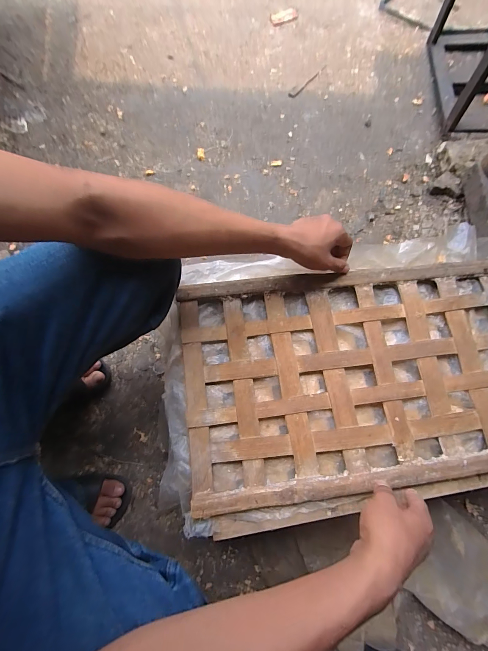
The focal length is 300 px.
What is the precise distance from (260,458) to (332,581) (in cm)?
17.8

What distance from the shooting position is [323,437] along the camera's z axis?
0.42 meters

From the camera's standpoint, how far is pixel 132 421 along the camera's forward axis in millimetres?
608

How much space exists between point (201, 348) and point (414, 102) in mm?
957

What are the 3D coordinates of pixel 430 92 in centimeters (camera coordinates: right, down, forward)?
(53.7, -65.9, 88.2)

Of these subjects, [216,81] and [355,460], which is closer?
[355,460]

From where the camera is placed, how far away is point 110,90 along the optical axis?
2.902ft

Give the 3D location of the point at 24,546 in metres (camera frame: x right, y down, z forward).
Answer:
(-0.210, 0.214, 0.277)

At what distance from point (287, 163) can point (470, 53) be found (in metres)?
0.67

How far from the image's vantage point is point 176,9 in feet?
3.12

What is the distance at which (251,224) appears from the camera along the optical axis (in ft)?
1.21

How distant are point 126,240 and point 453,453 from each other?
51.5 cm

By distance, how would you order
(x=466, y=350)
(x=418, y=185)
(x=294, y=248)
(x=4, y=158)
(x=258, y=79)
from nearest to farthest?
1. (x=4, y=158)
2. (x=294, y=248)
3. (x=466, y=350)
4. (x=418, y=185)
5. (x=258, y=79)

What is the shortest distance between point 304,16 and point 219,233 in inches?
42.68

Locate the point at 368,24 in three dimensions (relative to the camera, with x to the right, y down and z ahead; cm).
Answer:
(39.0, -92.7, 97.2)

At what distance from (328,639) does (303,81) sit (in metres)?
1.15

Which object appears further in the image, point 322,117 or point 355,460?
point 322,117

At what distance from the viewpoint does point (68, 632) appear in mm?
242

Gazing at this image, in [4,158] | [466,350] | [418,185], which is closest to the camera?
[4,158]

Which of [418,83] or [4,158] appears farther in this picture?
[418,83]

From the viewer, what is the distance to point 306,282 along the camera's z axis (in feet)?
1.61

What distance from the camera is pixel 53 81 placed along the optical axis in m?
0.89

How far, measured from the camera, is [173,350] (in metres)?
0.44
